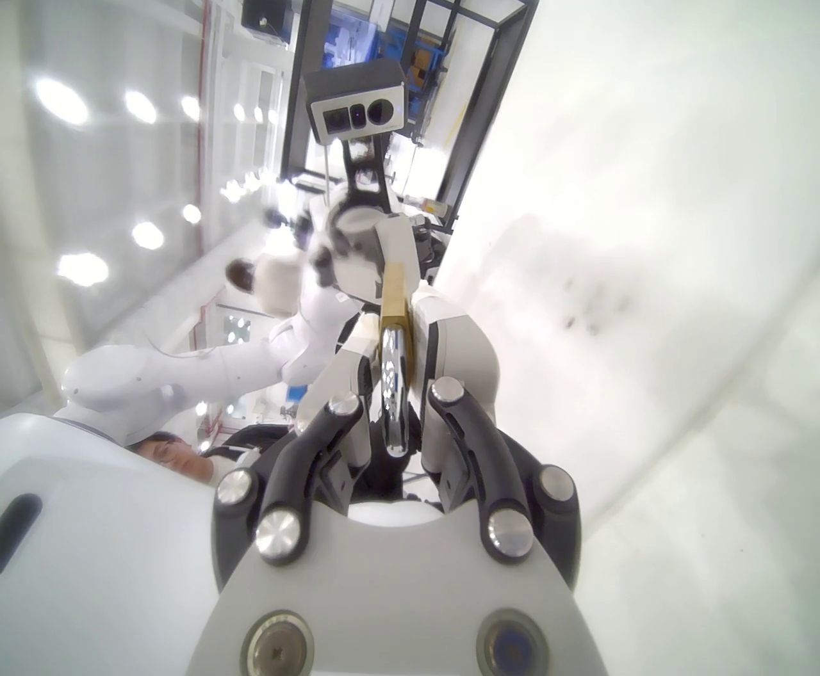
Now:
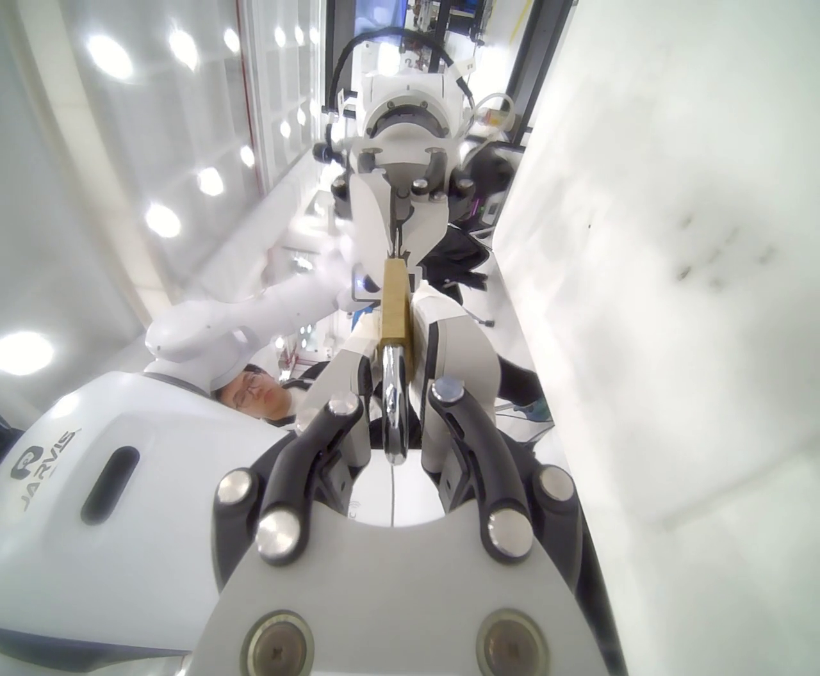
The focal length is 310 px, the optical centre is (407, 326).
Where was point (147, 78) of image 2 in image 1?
[97, 127]
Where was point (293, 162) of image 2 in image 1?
[238, 225]
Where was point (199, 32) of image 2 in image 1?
[157, 95]
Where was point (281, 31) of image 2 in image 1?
[241, 108]
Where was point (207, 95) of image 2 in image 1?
[158, 152]
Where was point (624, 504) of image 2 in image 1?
hidden
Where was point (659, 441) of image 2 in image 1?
[565, 460]
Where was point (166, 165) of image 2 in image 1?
[101, 212]
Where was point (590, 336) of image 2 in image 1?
[508, 379]
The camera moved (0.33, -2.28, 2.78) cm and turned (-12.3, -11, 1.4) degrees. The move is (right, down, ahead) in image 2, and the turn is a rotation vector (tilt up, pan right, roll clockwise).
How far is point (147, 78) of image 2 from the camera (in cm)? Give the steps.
Match in image 1: (97, 127)
Lens distortion: too large to triangulate
Depth by eye ≈ 280.2 cm
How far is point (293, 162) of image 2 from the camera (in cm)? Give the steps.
Match in image 1: (238, 225)
Lens distortion: small
Without the rotation = (238, 225) rotated by (12.3, 11, -1.4) degrees = (294, 161)
Parallax in x = 294 - 293 = 1 px, too small to triangulate
Depth by eye ≈ 540.8 cm
